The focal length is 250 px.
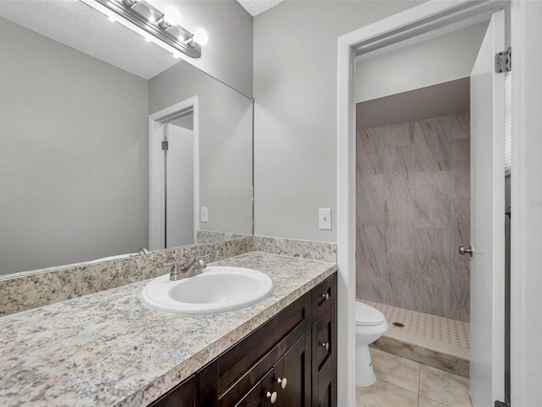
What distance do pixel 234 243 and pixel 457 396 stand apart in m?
1.71

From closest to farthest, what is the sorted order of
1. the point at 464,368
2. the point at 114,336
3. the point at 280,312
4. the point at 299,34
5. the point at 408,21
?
1. the point at 114,336
2. the point at 280,312
3. the point at 408,21
4. the point at 299,34
5. the point at 464,368

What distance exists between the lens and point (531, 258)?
984 mm

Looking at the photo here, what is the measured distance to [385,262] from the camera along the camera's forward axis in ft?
9.63

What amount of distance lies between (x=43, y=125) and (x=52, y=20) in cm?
35

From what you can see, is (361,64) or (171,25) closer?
(171,25)

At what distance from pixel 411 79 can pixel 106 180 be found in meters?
2.14

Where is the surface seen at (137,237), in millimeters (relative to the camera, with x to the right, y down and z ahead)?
(-559, 142, 1038)

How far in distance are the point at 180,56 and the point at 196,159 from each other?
19.4 inches

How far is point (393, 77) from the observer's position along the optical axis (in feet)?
6.71

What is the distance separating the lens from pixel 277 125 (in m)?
1.58

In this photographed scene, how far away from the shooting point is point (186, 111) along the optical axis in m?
1.28

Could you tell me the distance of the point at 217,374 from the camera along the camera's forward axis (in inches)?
22.8

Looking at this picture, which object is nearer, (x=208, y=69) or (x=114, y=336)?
(x=114, y=336)

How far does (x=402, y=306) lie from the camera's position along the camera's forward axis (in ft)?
9.32

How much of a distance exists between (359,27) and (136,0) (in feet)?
3.40

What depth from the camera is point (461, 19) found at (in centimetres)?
119

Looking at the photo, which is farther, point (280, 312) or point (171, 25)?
point (171, 25)

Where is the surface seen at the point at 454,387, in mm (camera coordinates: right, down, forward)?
(1206, 1213, 1745)

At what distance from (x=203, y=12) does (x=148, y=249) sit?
1.26m

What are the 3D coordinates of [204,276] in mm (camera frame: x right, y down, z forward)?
(-287, 313, 1079)

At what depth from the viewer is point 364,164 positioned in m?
3.04

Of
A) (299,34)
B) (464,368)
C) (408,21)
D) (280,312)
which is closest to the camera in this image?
(280,312)
